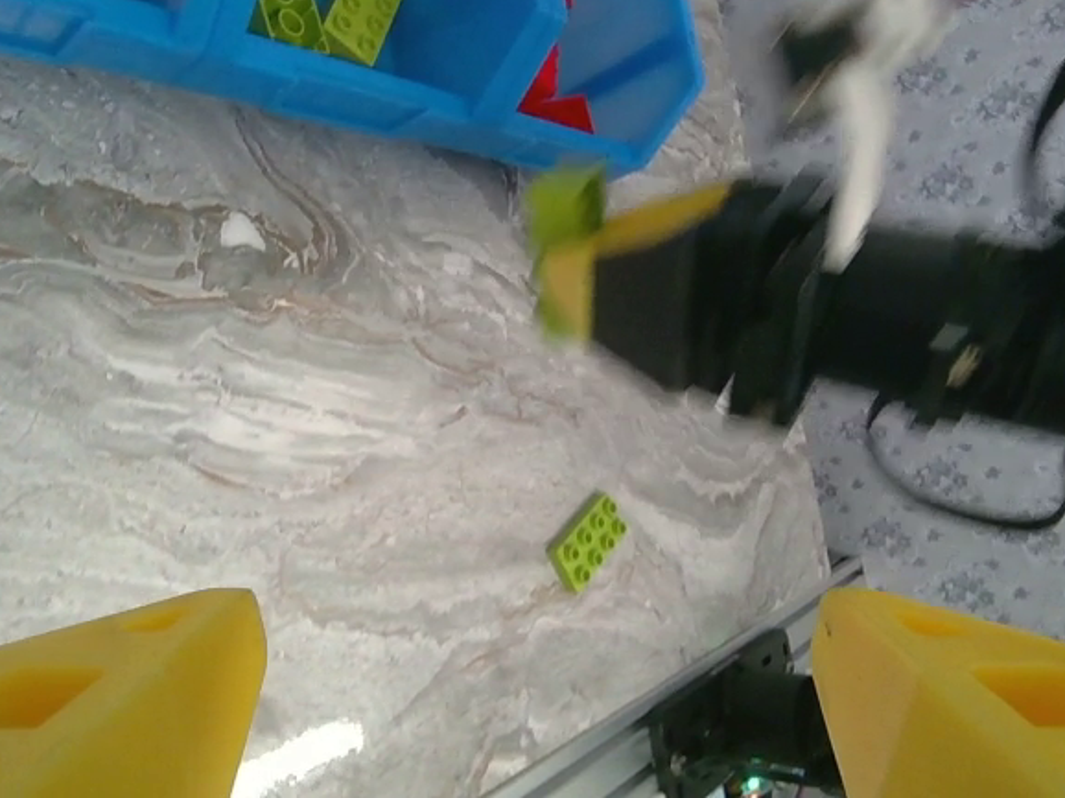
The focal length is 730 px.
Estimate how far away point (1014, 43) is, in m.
0.671
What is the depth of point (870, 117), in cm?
19.4
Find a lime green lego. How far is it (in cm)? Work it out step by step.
Position in the image: (581, 548)
Edges: (567, 524), (605, 557)
Span in pixels = √((605 − 567)² + (557 − 524)²) = 50 px
Physical span ≈ 3.2 cm
Depth = focal length × physical span / span in pixels = 730 × 3.2 / 50 = 46.7 cm
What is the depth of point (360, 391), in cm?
36.5
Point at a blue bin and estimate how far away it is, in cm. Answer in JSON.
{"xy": [163, 4], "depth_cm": 27.1}
